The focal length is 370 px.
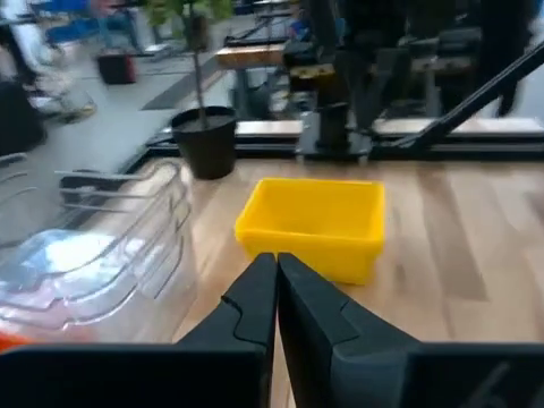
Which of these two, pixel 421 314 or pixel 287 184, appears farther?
pixel 287 184

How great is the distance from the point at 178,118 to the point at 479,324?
542 mm

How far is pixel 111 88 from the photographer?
16.466ft

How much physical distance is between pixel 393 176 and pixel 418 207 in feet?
0.318

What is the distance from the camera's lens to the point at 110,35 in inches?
204.85

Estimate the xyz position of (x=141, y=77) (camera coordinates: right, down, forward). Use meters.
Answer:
(-1.927, -1.858, 5.277)

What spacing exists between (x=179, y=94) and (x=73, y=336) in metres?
4.499

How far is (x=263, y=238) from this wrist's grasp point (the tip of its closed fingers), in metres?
0.287

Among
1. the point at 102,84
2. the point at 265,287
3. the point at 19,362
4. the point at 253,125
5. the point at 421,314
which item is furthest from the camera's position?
the point at 102,84

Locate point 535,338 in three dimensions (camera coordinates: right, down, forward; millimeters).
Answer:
(241, 123, 349)

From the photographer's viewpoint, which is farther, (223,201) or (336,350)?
(223,201)

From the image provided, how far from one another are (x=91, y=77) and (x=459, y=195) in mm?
5898

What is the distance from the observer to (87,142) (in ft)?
11.146

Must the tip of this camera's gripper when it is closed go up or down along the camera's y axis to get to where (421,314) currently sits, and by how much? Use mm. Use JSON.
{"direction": "down", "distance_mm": 92}

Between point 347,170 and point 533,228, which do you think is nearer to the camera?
point 533,228

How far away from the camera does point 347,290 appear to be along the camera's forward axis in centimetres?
41.6

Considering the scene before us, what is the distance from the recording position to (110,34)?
204.70 inches

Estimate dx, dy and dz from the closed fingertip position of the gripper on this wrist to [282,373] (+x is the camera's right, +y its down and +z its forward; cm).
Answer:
(0.7, 13.6, 22.7)

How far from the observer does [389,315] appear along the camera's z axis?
0.383 meters

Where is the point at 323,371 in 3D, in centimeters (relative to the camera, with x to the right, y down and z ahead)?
(0.9, 2.9, 6.4)

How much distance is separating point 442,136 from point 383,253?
0.292 m

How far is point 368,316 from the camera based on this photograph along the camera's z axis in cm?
6.8

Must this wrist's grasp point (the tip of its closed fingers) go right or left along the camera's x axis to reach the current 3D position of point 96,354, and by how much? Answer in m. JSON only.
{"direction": "left", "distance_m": 0.019}

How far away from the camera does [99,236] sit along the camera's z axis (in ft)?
1.764

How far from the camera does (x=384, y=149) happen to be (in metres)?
0.660

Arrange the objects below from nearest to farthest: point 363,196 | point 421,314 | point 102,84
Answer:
point 421,314
point 363,196
point 102,84

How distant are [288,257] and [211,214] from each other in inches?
18.94
